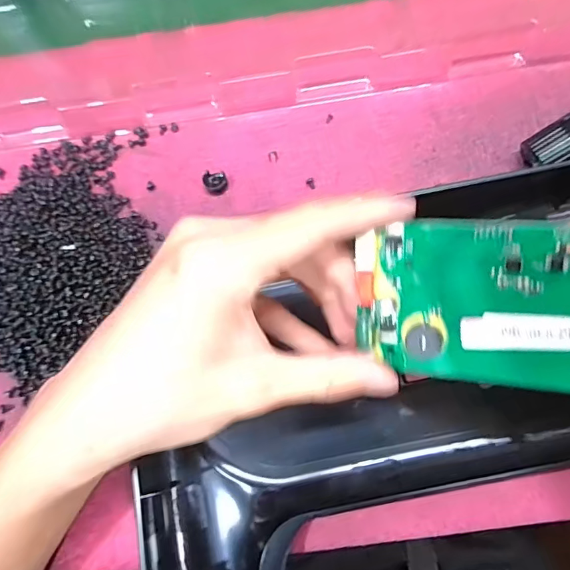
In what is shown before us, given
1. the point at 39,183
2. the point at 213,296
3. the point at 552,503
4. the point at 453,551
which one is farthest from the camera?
the point at 453,551

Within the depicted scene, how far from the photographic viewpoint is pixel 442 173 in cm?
28.4

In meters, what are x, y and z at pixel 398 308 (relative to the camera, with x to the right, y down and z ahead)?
(0.046, 0.009, 0.188)

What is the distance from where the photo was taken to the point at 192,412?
164 mm

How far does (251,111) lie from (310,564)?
34.4 cm

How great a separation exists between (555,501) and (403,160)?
0.203 m

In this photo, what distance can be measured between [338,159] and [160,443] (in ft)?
0.654

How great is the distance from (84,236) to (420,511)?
9.36 inches

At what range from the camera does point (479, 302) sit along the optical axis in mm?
176

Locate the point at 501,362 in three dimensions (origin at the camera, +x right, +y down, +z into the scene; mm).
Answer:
(83, 30, 178)

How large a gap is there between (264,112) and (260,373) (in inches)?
7.72

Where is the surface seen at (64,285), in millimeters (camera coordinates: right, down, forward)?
(-122, 0, 258)

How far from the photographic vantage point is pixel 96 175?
0.962 feet

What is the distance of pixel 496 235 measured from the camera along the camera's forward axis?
0.551ft

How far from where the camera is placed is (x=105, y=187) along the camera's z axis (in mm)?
291

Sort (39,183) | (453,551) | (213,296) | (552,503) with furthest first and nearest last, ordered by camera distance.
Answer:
(453,551) > (39,183) > (552,503) > (213,296)

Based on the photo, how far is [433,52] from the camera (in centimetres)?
30.1

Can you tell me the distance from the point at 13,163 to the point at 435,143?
26.8 centimetres

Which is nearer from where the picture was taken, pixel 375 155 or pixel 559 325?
pixel 559 325

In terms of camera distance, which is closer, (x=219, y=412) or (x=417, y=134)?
(x=219, y=412)

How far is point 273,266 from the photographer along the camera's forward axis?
0.513ft

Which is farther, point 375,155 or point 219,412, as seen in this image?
point 375,155

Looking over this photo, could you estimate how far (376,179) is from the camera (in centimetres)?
28.4
